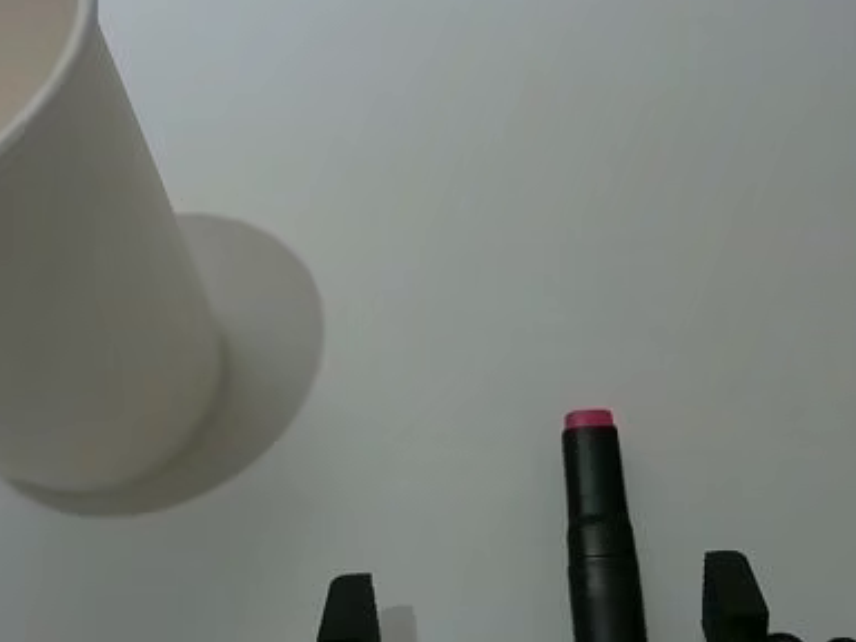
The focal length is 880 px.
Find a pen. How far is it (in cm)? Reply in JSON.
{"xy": [602, 569], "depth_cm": 19.0}
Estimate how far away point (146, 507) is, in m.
0.22
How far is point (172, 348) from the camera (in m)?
0.20
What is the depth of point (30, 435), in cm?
18.3
